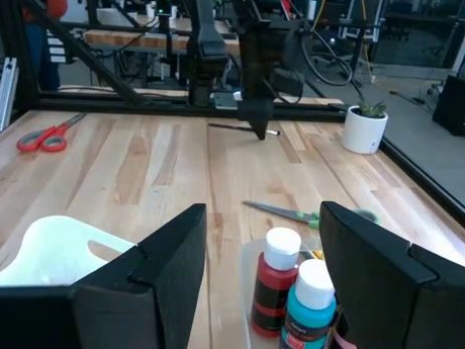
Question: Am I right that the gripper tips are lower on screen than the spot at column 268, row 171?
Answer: yes

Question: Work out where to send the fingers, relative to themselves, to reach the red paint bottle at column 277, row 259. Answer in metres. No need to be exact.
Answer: 0.02 to the right, then 0.09 down, then 0.11 forward

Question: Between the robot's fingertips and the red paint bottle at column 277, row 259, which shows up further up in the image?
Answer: the robot's fingertips

